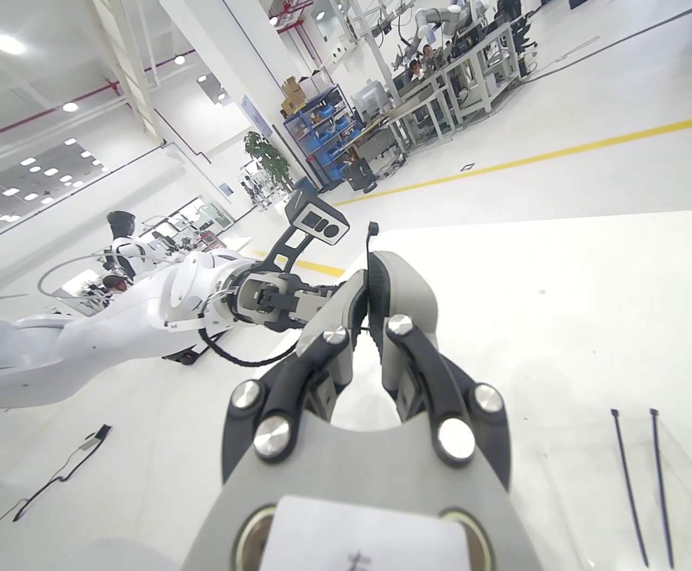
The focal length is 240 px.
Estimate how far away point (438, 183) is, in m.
2.565
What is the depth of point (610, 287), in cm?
31.9
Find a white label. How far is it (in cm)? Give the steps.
Pixel: (313, 534)
Opposite edges: (270, 533), (464, 533)
Size in the image = 464 − 270 = 194 px
Actual size ≈ 3.6 cm
Distance from the camera = focal length × actual size / size in the image = 240 × 3.6 / 194 = 4.5 cm
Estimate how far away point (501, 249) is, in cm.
47.3
